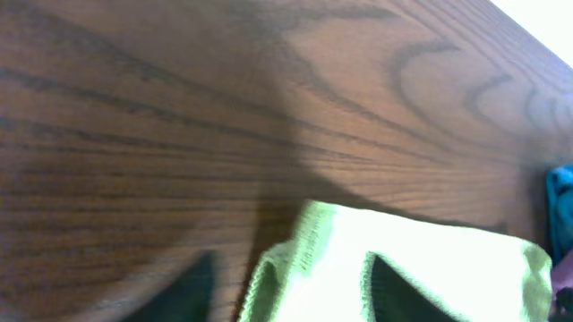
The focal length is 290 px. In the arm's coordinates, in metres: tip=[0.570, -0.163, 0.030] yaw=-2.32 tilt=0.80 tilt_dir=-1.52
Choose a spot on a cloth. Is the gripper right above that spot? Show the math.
Cloth: at (560, 175)
Where the gripper would land: (241, 246)
Offset right in the image ≈ 0.408 m
Offset up in the image ≈ 0.042 m
Image right, in the arm's axes = (cos(yaw), sin(yaw)) = (cos(-2.32), sin(-2.32)) = (-0.681, -0.732)
Image up, in the arm's axes = (-sin(yaw), cos(yaw)) = (0.732, -0.681)
Move = offset right × image right + offset up × image up = 0.408 × (-0.681, -0.732) + 0.042 × (0.732, -0.681) = (-0.247, -0.327) m
Goal = tip + move = (0.570, -0.163) + (-0.247, -0.327) = (0.323, -0.490) m
Length of the move = √((-0.247)² + (-0.327)²) = 0.410 m
Lined up (within 0.02 m)? 0.410 ≥ 0.02, so no
